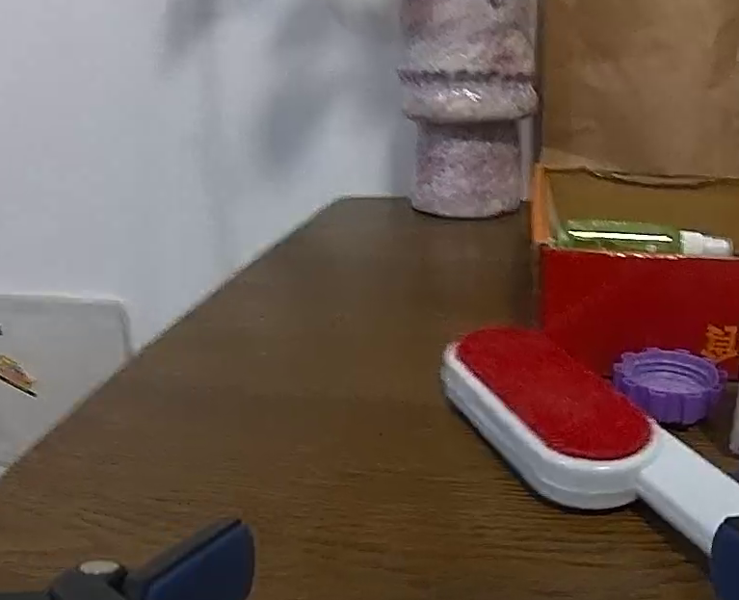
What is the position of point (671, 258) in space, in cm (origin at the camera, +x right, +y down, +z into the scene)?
(14.5, -2.1, 32.6)

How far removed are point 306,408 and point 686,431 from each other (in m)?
0.18

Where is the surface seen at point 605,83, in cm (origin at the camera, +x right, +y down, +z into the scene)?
(21.9, -21.1, 64.0)

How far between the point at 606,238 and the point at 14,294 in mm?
908

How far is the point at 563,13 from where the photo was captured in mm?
649

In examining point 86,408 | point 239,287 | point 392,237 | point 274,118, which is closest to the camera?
point 86,408

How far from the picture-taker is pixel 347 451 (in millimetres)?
317

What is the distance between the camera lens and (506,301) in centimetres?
47.3

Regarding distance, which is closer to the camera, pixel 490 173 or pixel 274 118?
pixel 490 173

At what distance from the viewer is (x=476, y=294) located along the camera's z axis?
0.49 metres

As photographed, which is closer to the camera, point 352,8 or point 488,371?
point 488,371

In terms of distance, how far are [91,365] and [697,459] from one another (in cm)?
95.8

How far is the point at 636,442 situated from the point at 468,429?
8.9cm

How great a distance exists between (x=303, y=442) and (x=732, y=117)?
51.2cm

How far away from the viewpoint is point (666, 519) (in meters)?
0.23

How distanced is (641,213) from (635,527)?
1.151 feet

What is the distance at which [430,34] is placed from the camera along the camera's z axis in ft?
2.02

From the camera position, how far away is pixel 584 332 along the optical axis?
1.156 feet

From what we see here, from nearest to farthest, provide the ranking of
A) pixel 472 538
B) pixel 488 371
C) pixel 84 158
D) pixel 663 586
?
pixel 663 586 → pixel 472 538 → pixel 488 371 → pixel 84 158

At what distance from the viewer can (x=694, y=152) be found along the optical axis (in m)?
0.61

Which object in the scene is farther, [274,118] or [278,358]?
[274,118]

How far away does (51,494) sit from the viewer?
295 mm

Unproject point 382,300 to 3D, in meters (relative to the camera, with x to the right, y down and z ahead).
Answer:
(0.008, 0.000, 0.489)
